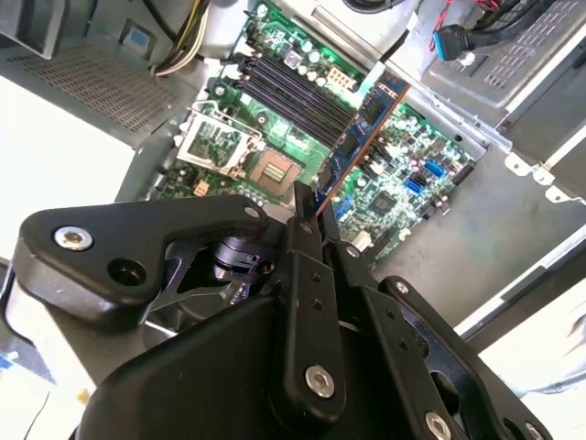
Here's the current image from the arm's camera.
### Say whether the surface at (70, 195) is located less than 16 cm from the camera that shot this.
No.

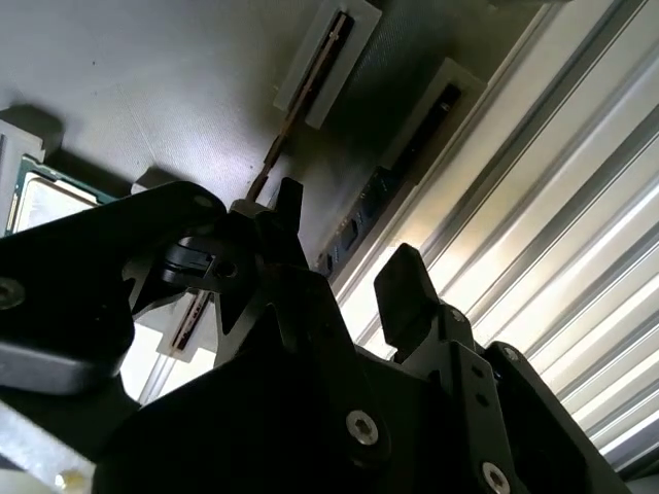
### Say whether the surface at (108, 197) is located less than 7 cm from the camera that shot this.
No.

